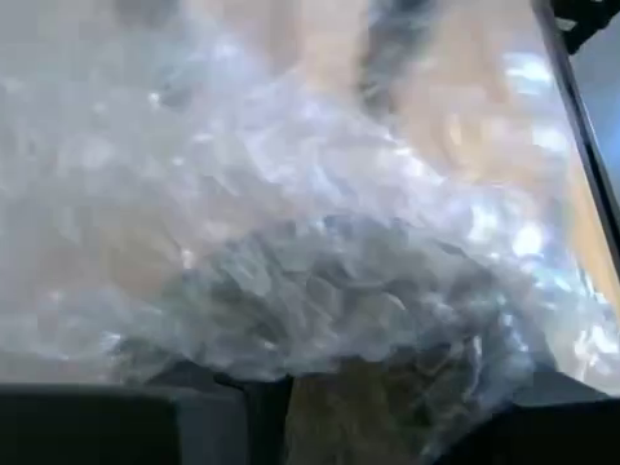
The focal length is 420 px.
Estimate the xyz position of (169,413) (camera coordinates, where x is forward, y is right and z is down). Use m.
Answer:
(0.035, -0.012, 0.015)

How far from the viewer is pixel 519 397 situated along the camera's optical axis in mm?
56

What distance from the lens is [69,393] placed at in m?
0.036

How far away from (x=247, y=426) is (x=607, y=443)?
0.038 metres

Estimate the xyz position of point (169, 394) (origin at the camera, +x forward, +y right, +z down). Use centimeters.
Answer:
(3.6, -1.2, 1.4)

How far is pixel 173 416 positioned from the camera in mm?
35

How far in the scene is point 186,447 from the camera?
3.6 cm

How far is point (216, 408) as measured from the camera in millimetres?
42

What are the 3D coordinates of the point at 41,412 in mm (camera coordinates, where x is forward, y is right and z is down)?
(36, -23, 16)

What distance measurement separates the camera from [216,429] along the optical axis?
40 millimetres

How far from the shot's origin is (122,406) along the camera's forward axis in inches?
1.39

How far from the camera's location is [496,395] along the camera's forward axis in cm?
6.0

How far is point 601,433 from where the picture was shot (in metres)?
0.040
